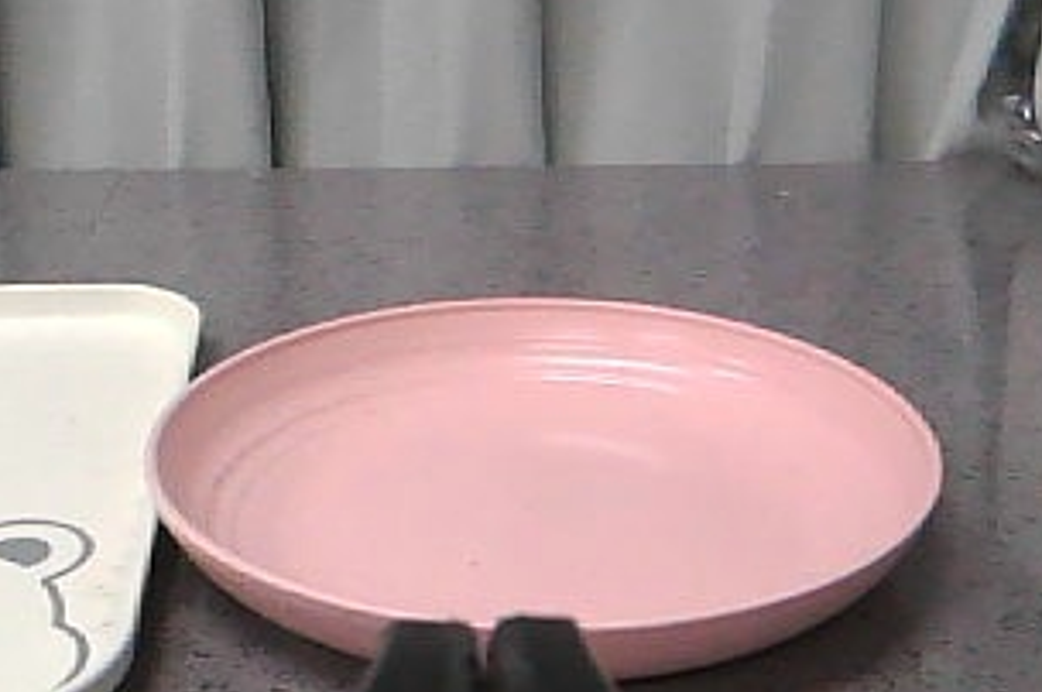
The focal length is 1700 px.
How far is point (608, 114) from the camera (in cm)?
81.0
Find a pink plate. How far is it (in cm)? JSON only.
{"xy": [546, 474], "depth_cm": 46.1}
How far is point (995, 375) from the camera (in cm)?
54.7
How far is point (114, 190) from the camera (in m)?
0.765
